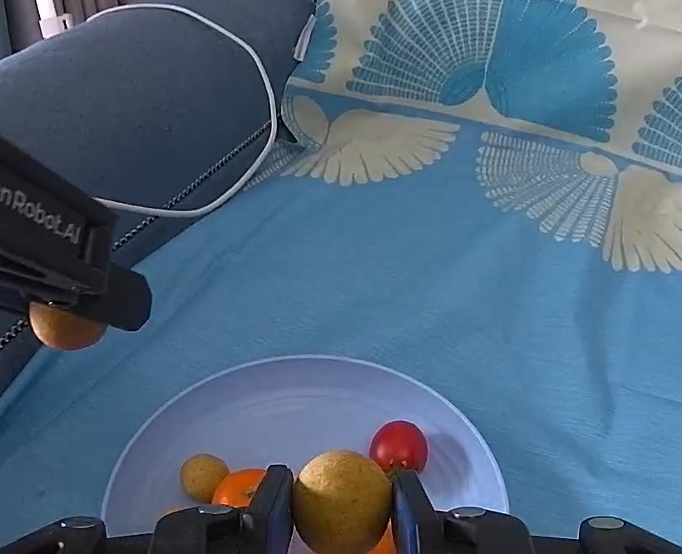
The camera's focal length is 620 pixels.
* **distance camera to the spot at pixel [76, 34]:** 0.480 m
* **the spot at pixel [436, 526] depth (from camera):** 0.097 m
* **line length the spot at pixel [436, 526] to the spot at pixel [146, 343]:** 0.342 m
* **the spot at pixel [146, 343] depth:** 0.406 m
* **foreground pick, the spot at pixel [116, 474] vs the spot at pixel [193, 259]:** the spot at pixel [116, 474]
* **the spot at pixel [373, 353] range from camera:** 0.390 m
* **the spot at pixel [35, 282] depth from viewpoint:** 0.129 m
